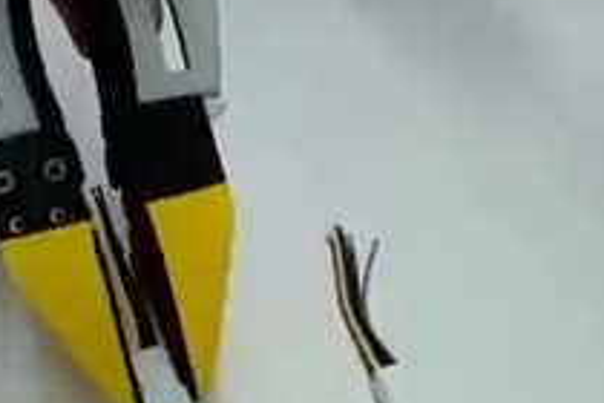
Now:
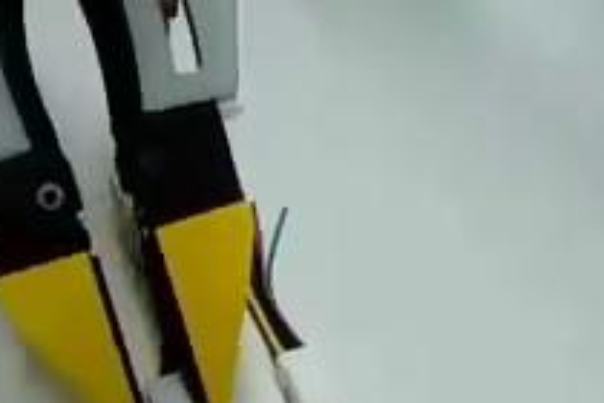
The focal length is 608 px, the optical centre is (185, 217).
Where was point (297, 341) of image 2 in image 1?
[390, 357]
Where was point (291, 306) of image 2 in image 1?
[380, 324]
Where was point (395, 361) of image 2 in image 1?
[467, 378]
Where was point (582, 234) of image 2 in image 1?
out of view
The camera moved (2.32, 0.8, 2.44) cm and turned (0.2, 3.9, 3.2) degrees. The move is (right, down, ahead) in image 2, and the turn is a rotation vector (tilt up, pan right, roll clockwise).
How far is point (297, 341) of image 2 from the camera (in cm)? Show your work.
In image 1: (390, 357)
Lens distortion: too large to triangulate
Estimated depth: about 15.3 cm
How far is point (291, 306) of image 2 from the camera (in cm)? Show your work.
In image 1: (380, 324)
Lens distortion: too large to triangulate
Estimated depth: about 16.5 cm
